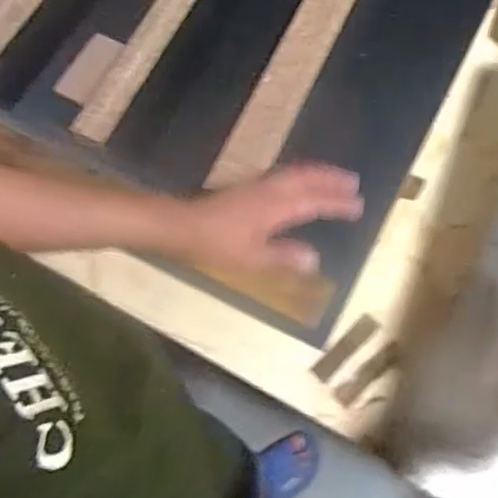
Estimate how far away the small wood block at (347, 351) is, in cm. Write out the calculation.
Opposite edges: (373, 318), (316, 378)
True span: about 7.6 cm
Apparent span = sqrt((373 - 316)^2 + (378 - 318)^2) = 83 px
Focal length: about 600 px
Depth = focal length * true span / apparent span = 600 * 7.6 / 83 = 54.9 cm
